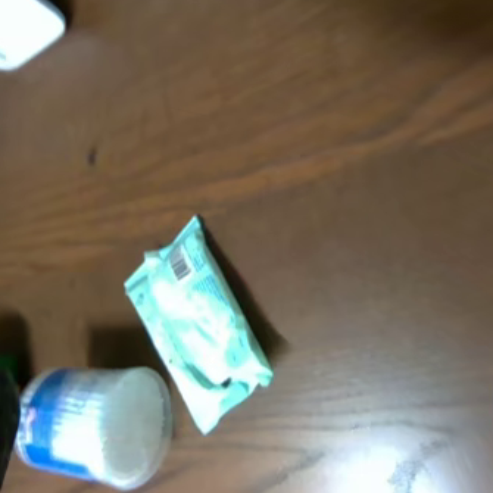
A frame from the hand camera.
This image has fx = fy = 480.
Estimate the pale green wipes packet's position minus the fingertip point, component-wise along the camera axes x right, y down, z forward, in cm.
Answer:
(-4.9, 1.0, 24.8)
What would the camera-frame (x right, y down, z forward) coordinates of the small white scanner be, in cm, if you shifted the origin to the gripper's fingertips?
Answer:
(-20.2, -20.5, 29.6)
